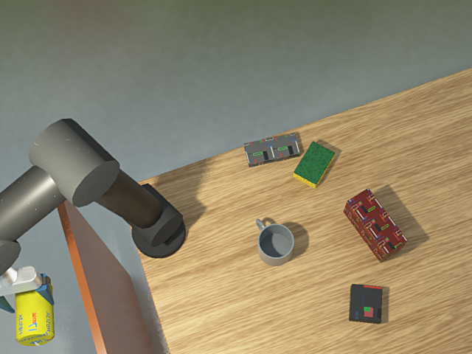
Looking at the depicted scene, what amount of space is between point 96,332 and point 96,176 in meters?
0.570

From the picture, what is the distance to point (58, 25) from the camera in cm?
300.8

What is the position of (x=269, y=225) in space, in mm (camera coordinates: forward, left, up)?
(1653, -82, -118)

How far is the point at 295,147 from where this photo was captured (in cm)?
178.4

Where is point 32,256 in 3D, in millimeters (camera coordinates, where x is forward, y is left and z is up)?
(2631, 787, -307)

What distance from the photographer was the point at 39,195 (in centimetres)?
111.3

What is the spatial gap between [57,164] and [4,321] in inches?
65.44

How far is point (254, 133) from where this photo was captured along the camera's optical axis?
2.789 metres

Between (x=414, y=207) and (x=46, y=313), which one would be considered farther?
(x=414, y=207)

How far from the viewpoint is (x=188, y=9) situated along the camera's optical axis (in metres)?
3.015

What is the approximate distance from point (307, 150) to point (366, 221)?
252 millimetres

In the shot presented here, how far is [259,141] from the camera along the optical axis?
179.2cm

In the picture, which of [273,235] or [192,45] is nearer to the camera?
[273,235]

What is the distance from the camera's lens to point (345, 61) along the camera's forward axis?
289.6 centimetres

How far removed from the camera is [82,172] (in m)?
1.078

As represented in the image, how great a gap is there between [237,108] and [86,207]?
737mm

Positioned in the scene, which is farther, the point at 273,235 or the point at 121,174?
the point at 273,235
